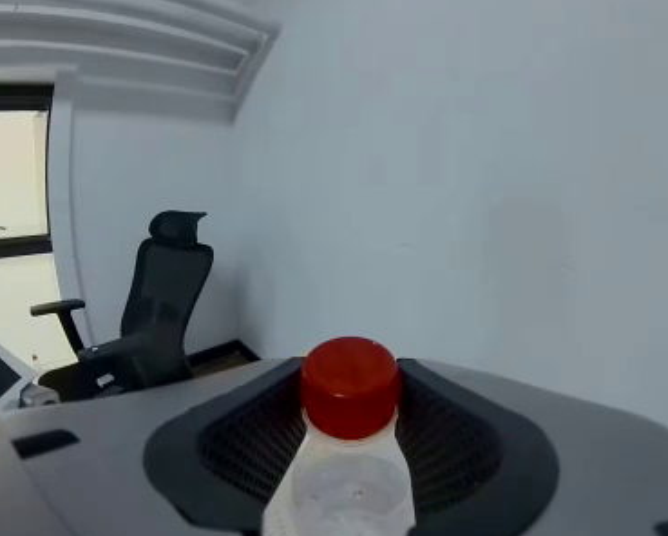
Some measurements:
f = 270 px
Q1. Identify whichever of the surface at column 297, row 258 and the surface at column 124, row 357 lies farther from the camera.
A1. the surface at column 297, row 258

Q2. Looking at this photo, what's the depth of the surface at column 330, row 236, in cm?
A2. 106.5 centimetres

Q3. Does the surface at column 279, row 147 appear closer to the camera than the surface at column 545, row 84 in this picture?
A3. nope

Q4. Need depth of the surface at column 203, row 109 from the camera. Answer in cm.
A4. 137.0 centimetres

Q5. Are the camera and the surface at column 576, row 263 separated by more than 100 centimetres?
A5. nope

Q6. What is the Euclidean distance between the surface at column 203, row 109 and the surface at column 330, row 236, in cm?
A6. 113.8 centimetres

